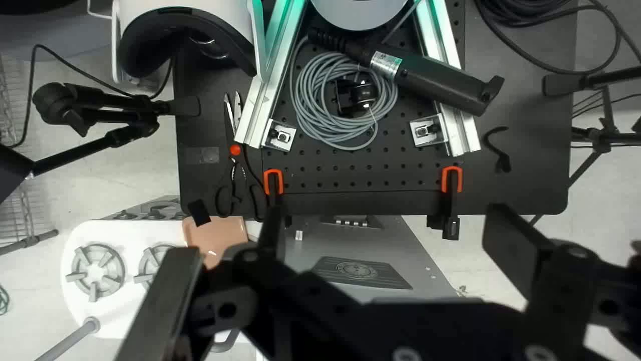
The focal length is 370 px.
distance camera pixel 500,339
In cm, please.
8.2cm.
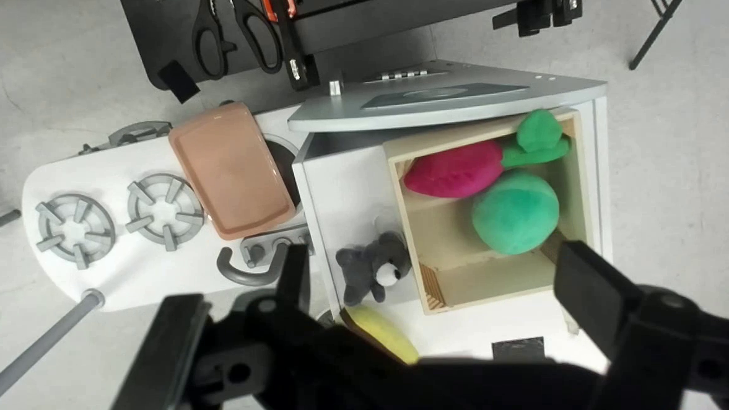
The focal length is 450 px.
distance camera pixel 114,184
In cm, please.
79.3cm.
